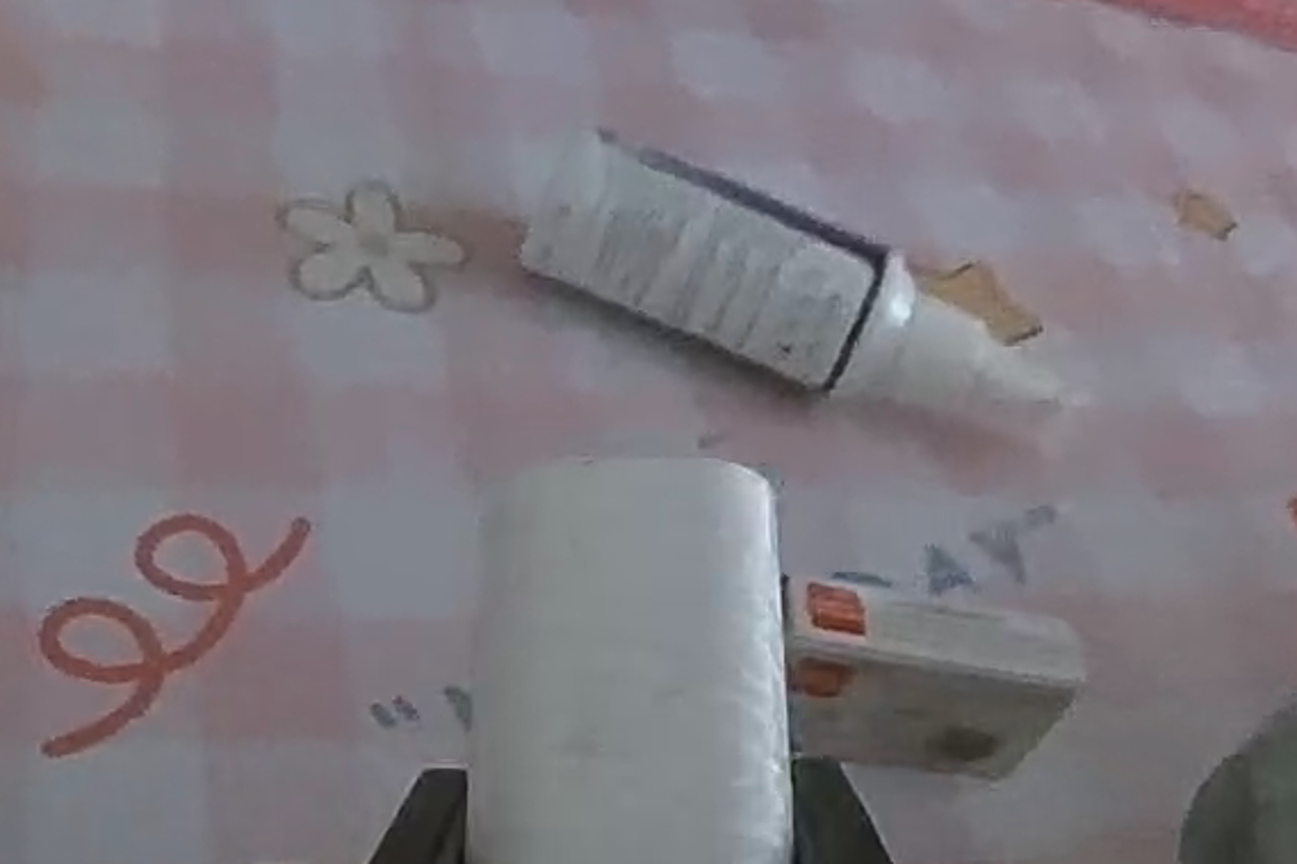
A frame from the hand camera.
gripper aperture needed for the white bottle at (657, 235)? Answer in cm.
3.2 centimeters
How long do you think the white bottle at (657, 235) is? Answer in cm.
11.6 centimeters
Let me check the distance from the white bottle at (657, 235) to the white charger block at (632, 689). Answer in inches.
8.4 inches
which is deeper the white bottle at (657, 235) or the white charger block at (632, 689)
The white bottle
